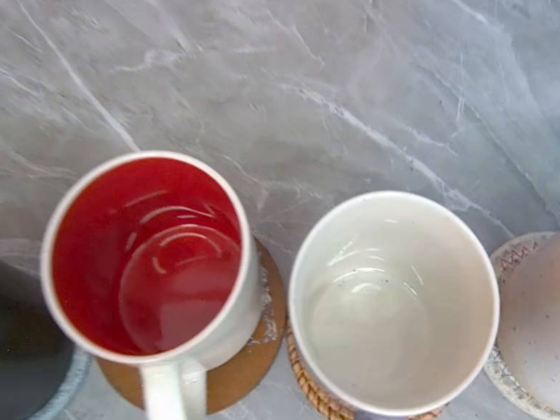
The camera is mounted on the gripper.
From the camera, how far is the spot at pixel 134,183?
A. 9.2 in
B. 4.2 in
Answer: A
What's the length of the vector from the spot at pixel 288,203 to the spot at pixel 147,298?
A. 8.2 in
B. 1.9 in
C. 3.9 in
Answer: C
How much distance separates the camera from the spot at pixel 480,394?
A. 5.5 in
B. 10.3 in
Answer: B
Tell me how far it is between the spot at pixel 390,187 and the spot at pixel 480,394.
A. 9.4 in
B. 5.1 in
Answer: B
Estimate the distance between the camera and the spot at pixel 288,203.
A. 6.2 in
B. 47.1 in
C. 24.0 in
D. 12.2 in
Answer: D
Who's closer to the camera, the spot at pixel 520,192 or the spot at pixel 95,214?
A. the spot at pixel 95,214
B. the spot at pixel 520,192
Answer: A
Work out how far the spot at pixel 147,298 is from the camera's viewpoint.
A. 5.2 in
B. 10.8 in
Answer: B
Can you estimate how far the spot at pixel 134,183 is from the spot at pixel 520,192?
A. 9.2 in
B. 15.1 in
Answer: A
